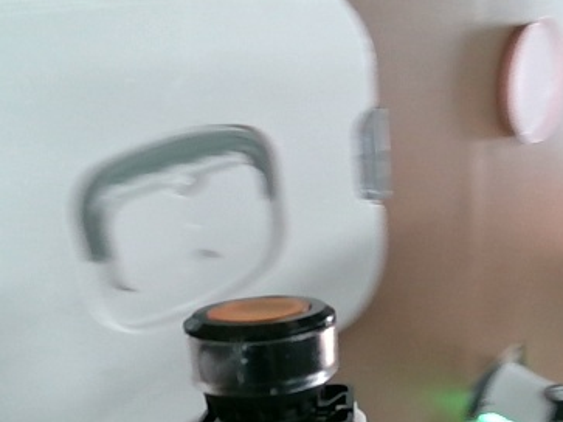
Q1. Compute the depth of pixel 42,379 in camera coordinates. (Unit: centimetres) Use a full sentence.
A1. The range from the camera to pixel 42,379 is 28.0 centimetres.

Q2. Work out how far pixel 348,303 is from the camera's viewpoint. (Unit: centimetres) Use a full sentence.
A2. Along the camera's viewing axis, pixel 348,303 is 45.3 centimetres out.

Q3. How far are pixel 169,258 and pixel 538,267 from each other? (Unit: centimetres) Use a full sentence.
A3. The estimated distance from pixel 538,267 to pixel 169,258 is 86.6 centimetres.

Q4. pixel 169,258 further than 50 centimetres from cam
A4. no

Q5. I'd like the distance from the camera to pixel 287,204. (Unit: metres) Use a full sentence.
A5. From the viewpoint of this photo, pixel 287,204 is 0.387 metres away.

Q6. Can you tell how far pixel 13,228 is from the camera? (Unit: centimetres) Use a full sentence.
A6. Pixel 13,228 has a depth from the camera of 26.3 centimetres.

